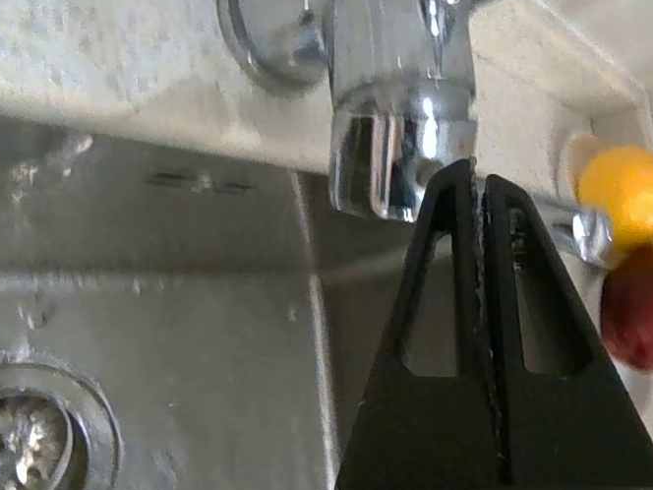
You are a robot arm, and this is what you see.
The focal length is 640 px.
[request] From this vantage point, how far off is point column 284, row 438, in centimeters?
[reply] Roughly 48.6 centimeters.
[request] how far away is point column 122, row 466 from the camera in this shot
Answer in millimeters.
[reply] Roughly 402 millimeters.
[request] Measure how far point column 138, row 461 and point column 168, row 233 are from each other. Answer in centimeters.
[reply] Roughly 15.2 centimeters.
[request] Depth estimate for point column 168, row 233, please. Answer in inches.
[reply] Roughly 13.8 inches.
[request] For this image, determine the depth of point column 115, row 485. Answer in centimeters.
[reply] Roughly 39.6 centimeters.
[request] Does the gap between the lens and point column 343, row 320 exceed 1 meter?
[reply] No.
